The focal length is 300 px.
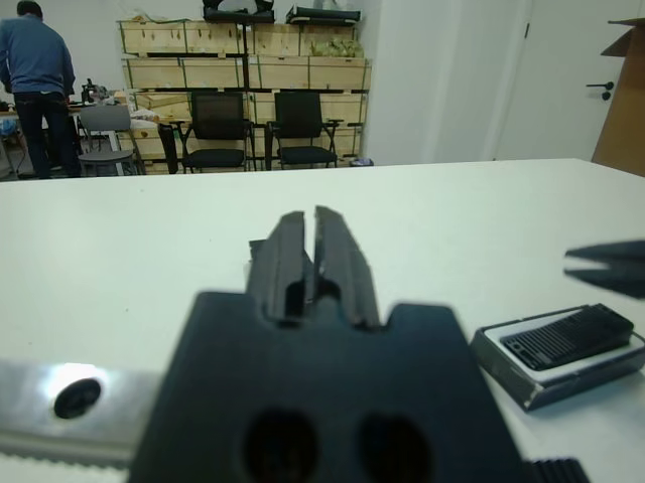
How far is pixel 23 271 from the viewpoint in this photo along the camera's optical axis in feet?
0.988

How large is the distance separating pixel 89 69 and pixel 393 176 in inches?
148.71

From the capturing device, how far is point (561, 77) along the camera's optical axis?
74.37 inches

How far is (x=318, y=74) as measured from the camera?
8.304 feet

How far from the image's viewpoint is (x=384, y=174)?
0.604 m

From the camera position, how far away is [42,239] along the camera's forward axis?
35.9 centimetres

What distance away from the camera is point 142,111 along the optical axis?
257.8 centimetres

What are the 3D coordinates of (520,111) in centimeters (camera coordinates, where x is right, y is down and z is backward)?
(160.9, -100.2, -222.4)

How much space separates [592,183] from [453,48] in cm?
221.1

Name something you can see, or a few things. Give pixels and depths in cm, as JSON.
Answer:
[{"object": "table stand chairs", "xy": [217, 125], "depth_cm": 240.4}]

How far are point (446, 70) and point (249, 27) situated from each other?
1644 mm

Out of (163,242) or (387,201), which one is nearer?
(163,242)

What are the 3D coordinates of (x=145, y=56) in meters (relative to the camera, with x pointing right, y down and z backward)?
(-1.362, -1.574, -2.479)

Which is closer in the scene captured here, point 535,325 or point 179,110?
point 535,325

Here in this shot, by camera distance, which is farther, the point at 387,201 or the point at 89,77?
the point at 89,77

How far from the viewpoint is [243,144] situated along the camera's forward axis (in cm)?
253.1

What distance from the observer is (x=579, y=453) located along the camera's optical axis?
0.479ft

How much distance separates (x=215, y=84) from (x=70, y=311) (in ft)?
9.301
